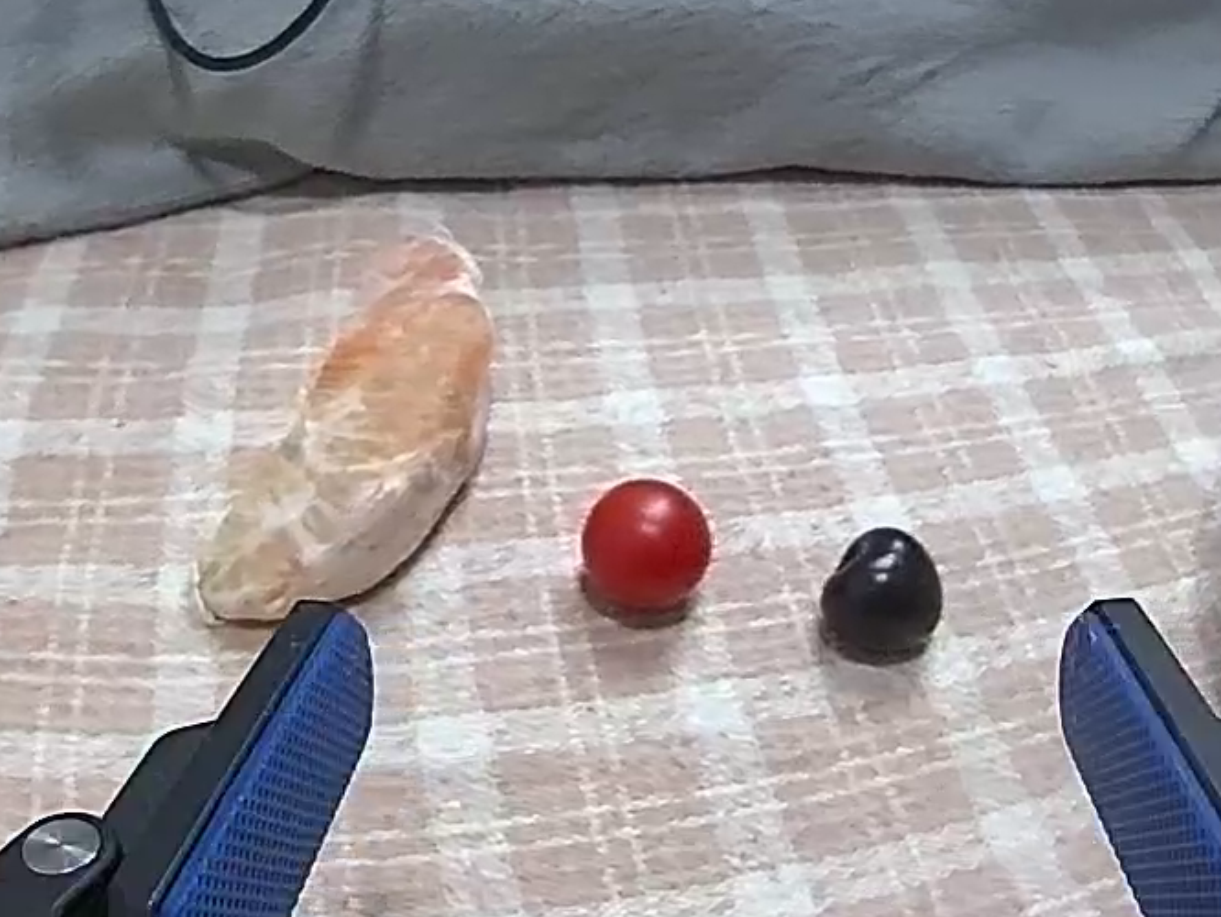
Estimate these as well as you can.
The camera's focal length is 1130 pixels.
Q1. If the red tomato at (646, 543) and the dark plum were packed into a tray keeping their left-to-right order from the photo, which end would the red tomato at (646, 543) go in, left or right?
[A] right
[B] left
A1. B

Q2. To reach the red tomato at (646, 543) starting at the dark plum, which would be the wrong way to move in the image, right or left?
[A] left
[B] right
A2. B

